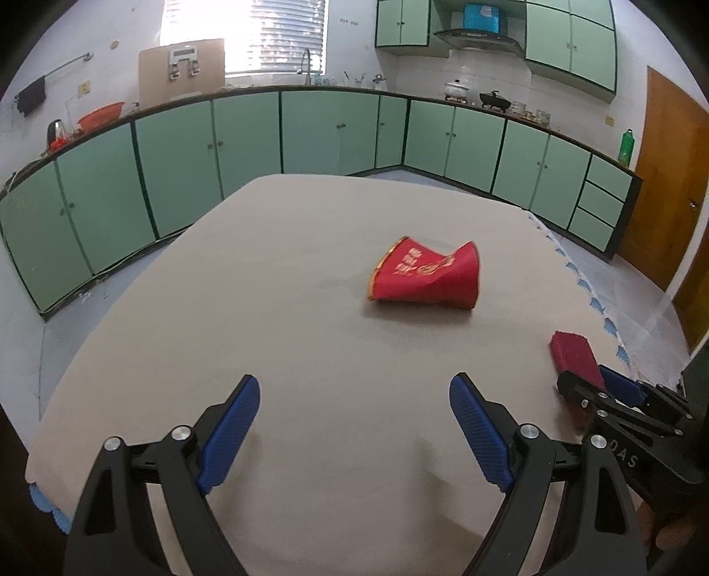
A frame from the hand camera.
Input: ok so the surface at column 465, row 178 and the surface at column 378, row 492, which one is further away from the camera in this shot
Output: surface at column 465, row 178
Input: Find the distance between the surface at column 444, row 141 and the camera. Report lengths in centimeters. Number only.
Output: 196.8
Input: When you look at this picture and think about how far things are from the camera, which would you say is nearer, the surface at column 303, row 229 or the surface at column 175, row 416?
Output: surface at column 175, row 416
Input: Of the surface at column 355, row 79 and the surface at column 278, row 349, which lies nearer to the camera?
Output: surface at column 278, row 349
